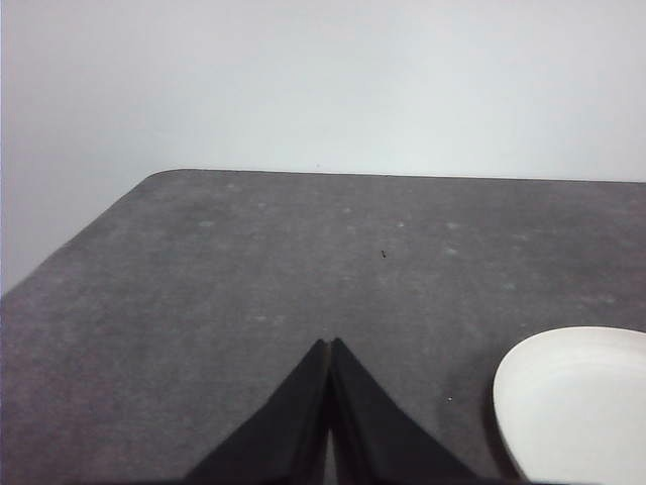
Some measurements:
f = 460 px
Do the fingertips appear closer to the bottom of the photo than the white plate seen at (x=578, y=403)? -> No.
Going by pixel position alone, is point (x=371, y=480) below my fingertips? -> Yes.
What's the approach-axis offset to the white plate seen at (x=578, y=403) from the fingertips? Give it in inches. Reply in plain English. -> The white plate seen at (x=578, y=403) is 5.6 in ahead.
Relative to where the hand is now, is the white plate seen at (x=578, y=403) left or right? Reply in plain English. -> Right, judging by the image.
